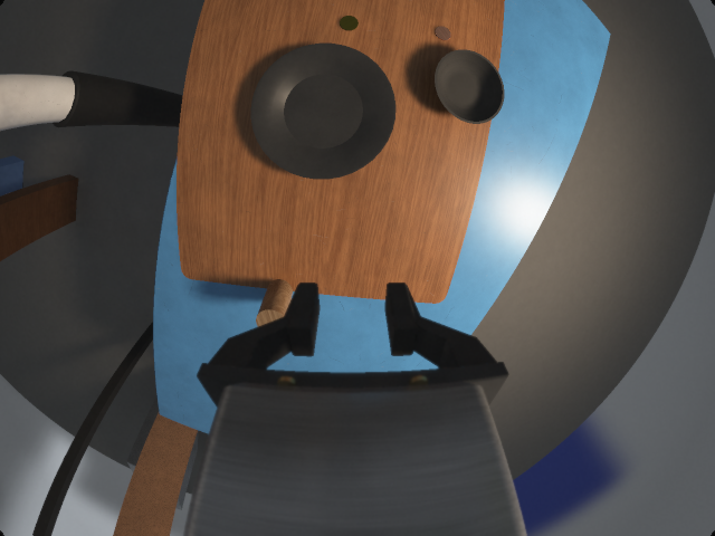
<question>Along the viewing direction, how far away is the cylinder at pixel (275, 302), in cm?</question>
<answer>30.8 centimetres</answer>
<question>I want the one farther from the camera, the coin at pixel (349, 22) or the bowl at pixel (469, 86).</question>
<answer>the bowl</answer>
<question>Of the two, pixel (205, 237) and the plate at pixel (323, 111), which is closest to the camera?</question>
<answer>the plate at pixel (323, 111)</answer>
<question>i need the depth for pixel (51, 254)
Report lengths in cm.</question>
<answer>97.0 centimetres</answer>
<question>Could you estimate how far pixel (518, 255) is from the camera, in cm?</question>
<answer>38.3 centimetres</answer>
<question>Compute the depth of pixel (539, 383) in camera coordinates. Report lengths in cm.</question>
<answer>184.6 centimetres</answer>
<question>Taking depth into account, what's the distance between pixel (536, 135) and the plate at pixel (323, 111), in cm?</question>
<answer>29.7 centimetres</answer>
